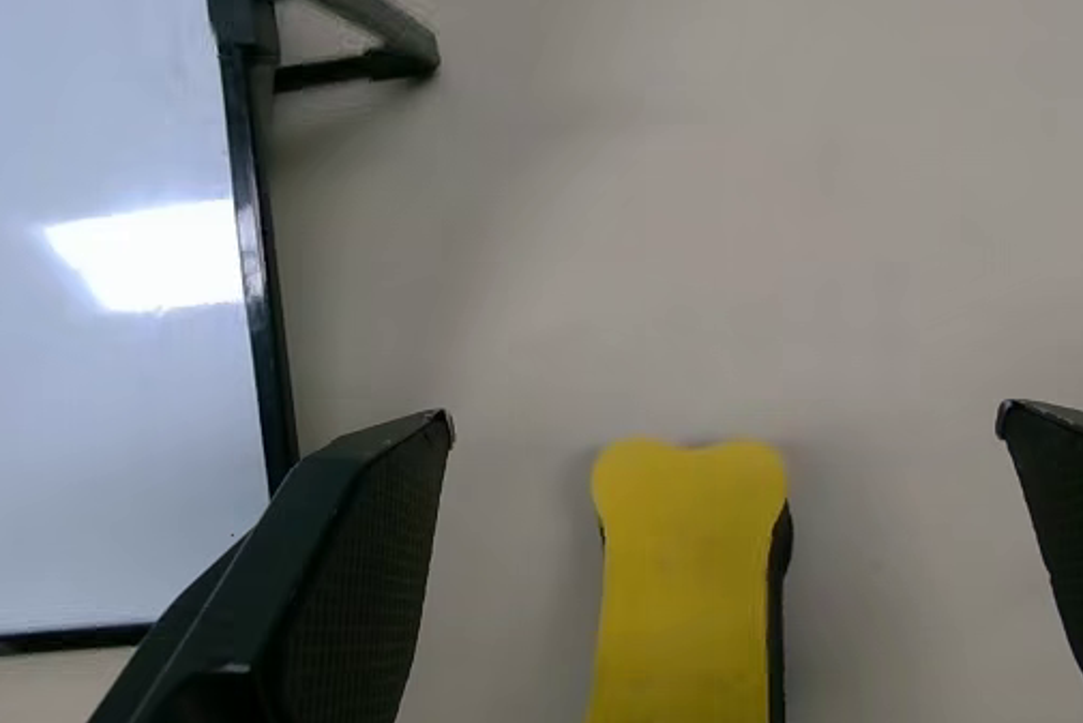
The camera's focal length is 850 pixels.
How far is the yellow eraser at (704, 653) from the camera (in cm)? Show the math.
Physical size ≈ 3.3 cm
Edge pixels: (595, 653), (781, 653)
Size in the image = 781 − 595 = 186 px
Depth = focal length × physical size / size in the image = 850 × 3.3 / 186 = 15.1 cm
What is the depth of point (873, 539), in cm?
16.9
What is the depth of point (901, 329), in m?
0.187
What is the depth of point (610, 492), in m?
0.160
